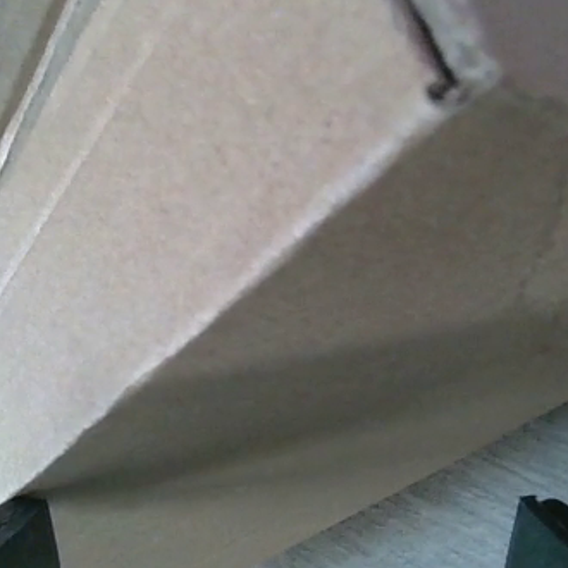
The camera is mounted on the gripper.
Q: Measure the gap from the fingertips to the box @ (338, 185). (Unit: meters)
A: 0.062 m.
